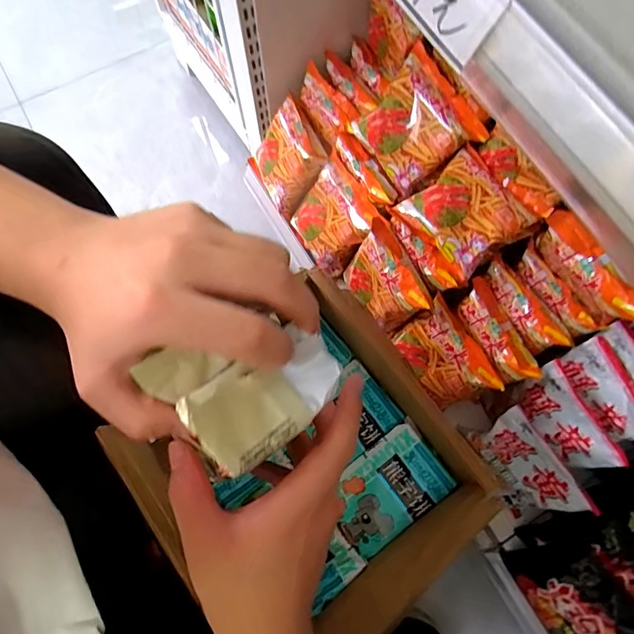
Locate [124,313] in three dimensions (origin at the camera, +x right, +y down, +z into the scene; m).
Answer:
(-0.083, -0.002, 0.191)

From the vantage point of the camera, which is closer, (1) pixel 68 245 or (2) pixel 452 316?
(1) pixel 68 245

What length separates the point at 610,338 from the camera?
1.784 ft

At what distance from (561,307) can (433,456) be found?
0.257m

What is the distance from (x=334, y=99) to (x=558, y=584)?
0.684m

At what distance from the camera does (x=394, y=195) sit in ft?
1.944

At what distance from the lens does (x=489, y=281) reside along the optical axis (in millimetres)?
568

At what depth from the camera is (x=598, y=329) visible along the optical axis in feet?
1.768

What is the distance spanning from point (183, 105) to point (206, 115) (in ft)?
0.171

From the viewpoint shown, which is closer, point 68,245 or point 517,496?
point 68,245

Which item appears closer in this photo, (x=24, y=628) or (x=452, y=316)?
(x=24, y=628)

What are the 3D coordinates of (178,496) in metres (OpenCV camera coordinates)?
(-0.078, 0.102, 0.250)

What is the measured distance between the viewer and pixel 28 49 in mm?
1143

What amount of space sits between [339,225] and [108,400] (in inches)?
18.33

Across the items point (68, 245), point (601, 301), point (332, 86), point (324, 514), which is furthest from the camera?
point (332, 86)

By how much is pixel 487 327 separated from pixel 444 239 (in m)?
0.120

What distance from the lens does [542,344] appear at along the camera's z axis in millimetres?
543

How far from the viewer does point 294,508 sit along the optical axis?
241 mm

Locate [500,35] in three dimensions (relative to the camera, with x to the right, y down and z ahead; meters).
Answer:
(0.090, -0.138, 0.217)

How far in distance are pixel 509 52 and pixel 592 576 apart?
1.753 ft

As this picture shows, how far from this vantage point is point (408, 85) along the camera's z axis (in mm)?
547

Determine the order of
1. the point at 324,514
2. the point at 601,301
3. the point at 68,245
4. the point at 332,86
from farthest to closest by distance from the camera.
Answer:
the point at 332,86, the point at 601,301, the point at 324,514, the point at 68,245

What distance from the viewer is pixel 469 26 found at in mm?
222
